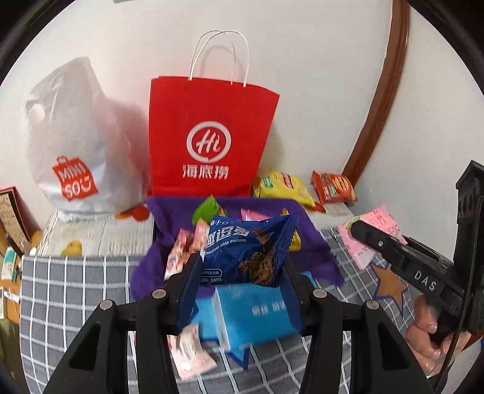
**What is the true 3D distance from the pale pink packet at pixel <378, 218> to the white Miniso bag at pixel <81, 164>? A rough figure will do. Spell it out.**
Forty-three centimetres.

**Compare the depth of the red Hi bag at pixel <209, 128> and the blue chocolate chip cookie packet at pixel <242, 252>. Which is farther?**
The red Hi bag.

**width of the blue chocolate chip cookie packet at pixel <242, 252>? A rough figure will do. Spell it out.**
Five centimetres.

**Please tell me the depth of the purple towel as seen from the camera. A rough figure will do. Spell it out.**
Thirty-seven centimetres.

